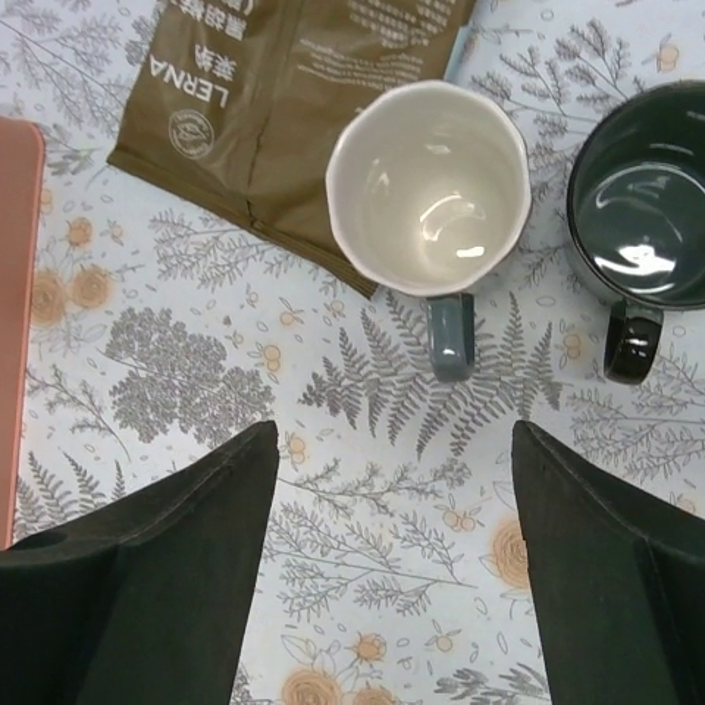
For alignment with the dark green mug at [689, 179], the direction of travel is right.
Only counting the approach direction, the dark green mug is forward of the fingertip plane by eighteen centimetres.
